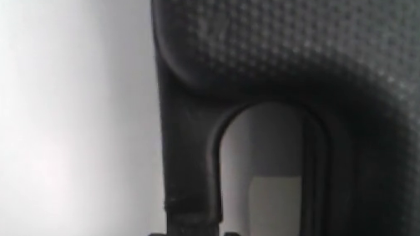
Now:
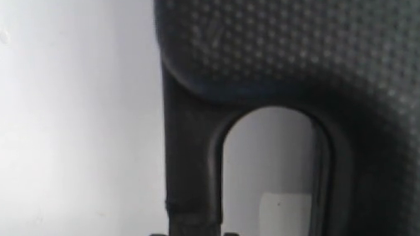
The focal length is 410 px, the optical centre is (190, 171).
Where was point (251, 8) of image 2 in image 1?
moved
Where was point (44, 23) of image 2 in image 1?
out of view
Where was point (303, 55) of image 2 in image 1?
moved
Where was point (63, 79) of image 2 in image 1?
out of view
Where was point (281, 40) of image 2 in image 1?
moved
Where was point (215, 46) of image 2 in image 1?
moved
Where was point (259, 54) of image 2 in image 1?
moved
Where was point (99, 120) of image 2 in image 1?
out of view
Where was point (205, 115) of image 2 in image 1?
moved
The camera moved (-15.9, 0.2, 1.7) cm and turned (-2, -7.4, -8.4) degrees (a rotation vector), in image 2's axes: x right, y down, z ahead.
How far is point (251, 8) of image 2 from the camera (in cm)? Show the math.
Match in image 1: it moved, so can't triangulate
Depth by eye ~ 8.1 cm
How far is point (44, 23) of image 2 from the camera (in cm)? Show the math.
Match in image 1: out of view, so can't triangulate
Depth by eye ~ 16.0 cm
